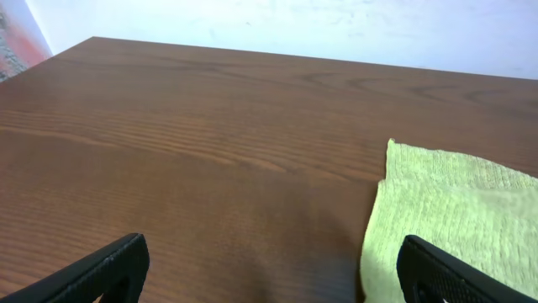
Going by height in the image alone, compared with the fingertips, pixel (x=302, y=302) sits lower.
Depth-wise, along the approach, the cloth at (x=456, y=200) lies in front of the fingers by 16.9 centimetres.
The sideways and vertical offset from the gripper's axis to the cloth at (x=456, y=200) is 20.0 centimetres right and 10.3 centimetres down.
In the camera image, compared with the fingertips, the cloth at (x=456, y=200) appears higher.
